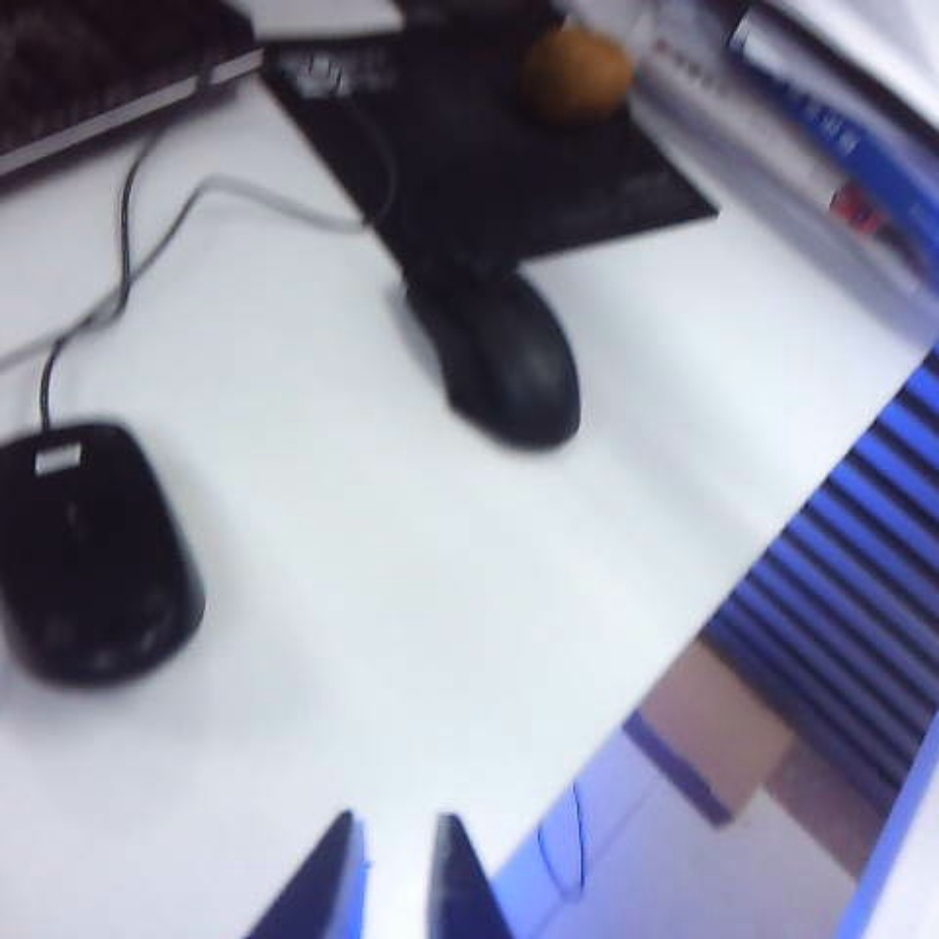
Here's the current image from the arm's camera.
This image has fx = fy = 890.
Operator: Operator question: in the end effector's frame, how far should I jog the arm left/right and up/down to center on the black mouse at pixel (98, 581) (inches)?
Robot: Left: 4.2 inches, down: 3.0 inches
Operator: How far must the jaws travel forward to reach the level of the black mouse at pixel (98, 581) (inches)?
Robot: ~5.9 inches
